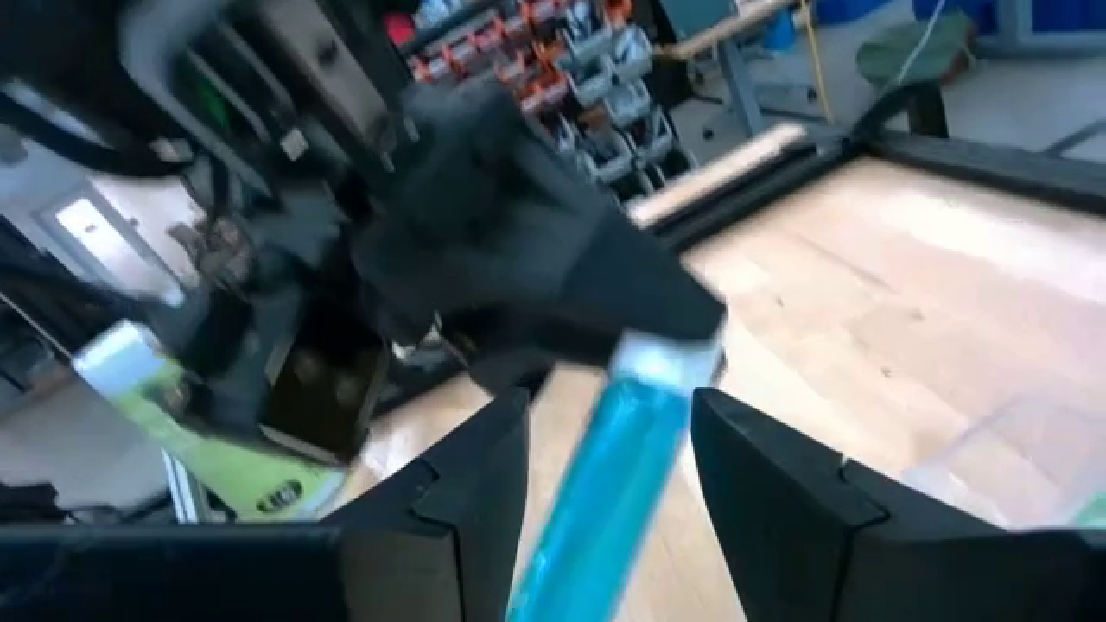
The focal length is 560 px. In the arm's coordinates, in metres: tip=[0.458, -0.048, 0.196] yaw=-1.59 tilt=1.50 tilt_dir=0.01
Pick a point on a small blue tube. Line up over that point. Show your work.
Small blue tube: pixel (571, 588)
Where the gripper would land: (637, 455)
Error right in the picture: about -0.022 m
Error up in the picture: about -0.014 m
Picture right, in the arm's axes = (cos(yaw), sin(yaw)) = (cos(-1.59), sin(-1.59)) = (-0.019, -1.000)
Picture up, in the arm's axes = (-sin(yaw), cos(yaw)) = (1.000, -0.019)
Move = error right * picture right + error up * picture up = -0.022 * (-0.019, -1.000) + (-0.014) * (1.000, -0.019) = (-0.014, 0.022) m
Goal = tip + move = (0.458, -0.048) + (-0.014, 0.022) = (0.444, -0.026) m
Length of the move = sqrt((-0.014)^2 + 0.022^2) = 0.026 m
Lined up before moving (within 0.02 m)? 0.026 >= 0.02, so no
